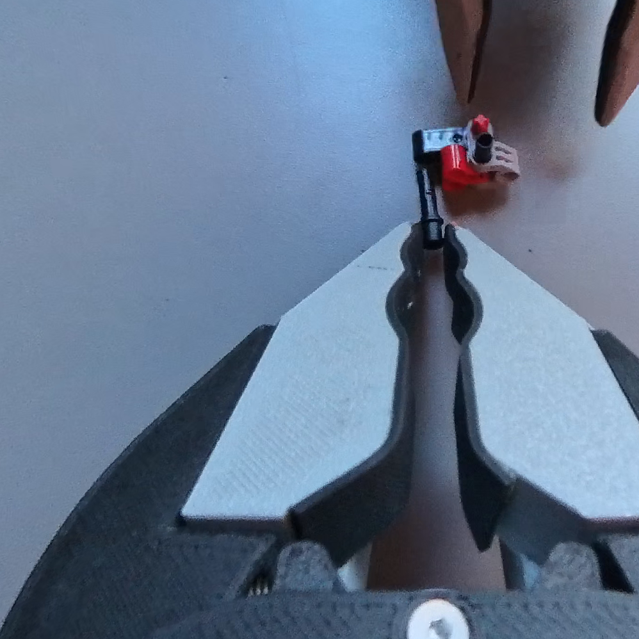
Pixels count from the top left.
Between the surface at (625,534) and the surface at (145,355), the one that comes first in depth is the surface at (625,534).
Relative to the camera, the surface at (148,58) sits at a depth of 18.2 cm.
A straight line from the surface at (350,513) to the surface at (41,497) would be 11.8 cm long.
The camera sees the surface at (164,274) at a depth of 16.7 cm.
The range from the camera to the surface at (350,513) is 7.1 cm.
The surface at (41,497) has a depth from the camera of 16.0 cm.
